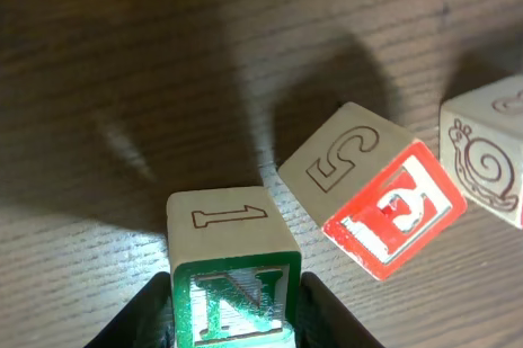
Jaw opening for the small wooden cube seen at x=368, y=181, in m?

0.029 m.

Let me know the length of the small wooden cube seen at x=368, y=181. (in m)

0.041 m.

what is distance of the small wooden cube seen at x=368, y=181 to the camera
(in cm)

8.1 cm.

